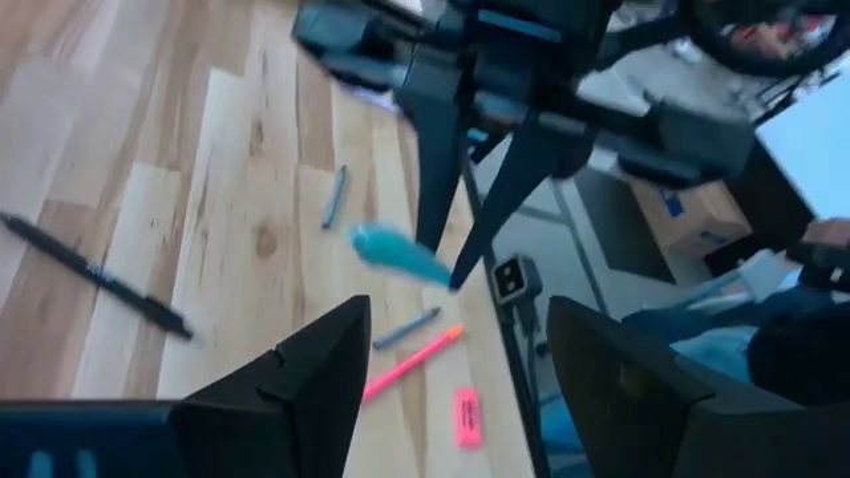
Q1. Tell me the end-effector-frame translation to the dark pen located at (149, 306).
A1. left: 0.205 m, down: 0.088 m and forward: 0.168 m

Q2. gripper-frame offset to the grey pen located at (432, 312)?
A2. left: 0.007 m, down: 0.157 m and forward: 0.284 m

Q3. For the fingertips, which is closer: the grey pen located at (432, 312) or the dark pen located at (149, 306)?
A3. the dark pen

